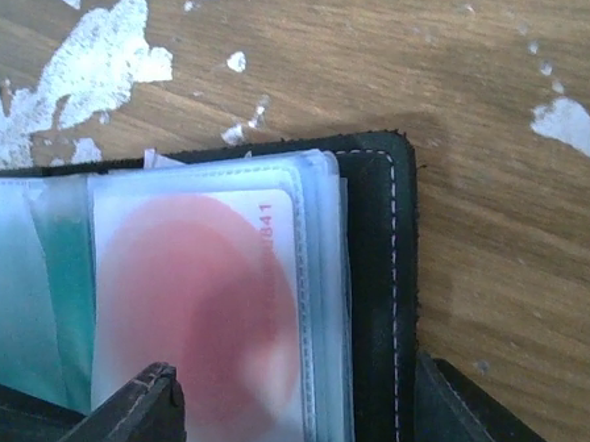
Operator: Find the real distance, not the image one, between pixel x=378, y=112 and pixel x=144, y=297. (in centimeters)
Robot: Best guess: 6.1 centimeters.
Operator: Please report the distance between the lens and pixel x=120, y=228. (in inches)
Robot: Maybe 4.3 inches.
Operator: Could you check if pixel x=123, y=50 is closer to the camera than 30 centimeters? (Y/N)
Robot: Y
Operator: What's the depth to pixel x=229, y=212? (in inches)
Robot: About 3.8 inches from the camera.
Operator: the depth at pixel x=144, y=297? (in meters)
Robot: 0.108 meters or so.
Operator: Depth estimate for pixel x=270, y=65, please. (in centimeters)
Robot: It's 10.9 centimeters away.
